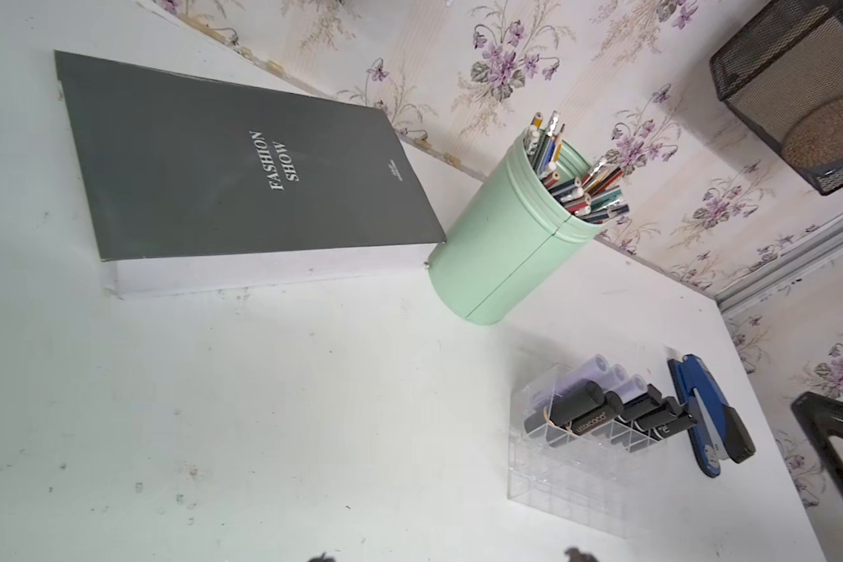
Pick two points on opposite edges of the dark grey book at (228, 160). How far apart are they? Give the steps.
Actual size ≈ 27.2 cm
Opposite edges: (82, 175), (402, 144)
Size in the image = √((402 - 82)² + (175 - 144)²) = 321 px
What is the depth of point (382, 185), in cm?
41.6
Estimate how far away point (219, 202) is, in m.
0.314
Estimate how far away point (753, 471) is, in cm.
62.4
